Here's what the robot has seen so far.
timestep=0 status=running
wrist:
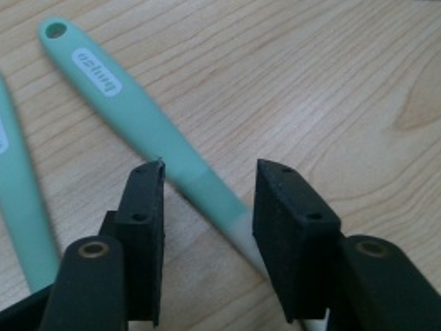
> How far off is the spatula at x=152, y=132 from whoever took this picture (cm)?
Approximately 12.0 cm.
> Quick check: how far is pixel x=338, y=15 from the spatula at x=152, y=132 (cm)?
~9.3 cm
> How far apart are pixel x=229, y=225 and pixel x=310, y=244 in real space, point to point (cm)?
Roughly 4.3 cm in a straight line.
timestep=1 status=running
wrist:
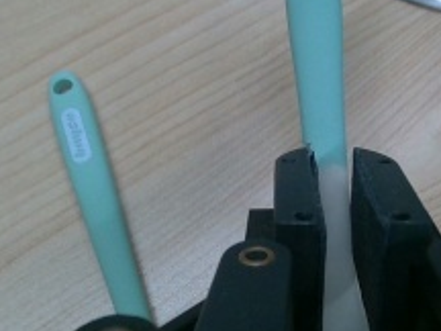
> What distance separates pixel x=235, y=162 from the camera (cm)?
Somewhere near 17.1 cm.
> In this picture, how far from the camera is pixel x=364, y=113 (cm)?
Estimated at 17.4 cm.
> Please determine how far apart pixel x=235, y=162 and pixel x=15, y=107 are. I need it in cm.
Roughly 9.3 cm in a straight line.
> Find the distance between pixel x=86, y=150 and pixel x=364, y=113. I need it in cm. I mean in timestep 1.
The distance is about 10.8 cm.
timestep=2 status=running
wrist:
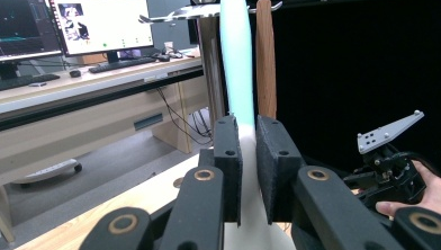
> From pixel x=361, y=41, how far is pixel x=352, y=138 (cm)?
46.4 cm or so.
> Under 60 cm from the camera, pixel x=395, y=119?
no
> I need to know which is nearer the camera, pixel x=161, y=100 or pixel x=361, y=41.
Pixel x=361, y=41 is closer.
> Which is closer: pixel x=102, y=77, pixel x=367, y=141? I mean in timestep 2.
Pretty sure it's pixel x=367, y=141.
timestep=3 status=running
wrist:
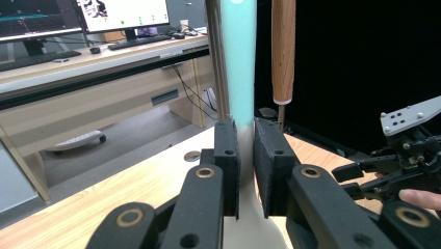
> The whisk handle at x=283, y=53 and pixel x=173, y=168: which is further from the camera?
Pixel x=173, y=168 is deeper.
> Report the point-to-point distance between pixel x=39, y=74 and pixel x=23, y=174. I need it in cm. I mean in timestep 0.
4.3 cm
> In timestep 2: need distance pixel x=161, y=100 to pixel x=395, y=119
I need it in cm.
About 132.5 cm apart.
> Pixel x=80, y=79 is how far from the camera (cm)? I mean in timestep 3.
I'd estimate 100.1 cm.
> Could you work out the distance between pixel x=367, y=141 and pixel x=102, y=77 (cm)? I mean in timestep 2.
About 139.1 cm, straight-line.
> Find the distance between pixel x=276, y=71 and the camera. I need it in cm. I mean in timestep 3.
18.5 cm from the camera.
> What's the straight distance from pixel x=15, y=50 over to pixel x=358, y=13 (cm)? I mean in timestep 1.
Estimated: 15.2 cm.
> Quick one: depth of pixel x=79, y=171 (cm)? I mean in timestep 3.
Looks like 154.2 cm.
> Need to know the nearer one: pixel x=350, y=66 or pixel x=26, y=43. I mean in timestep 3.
Pixel x=350, y=66 is closest.
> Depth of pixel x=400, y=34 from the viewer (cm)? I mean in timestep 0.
15.6 cm.
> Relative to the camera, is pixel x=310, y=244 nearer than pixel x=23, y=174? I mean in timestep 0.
yes
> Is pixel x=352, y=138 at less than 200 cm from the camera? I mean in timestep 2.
yes
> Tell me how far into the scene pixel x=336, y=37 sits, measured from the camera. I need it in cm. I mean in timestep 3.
I'd estimate 108.8 cm.
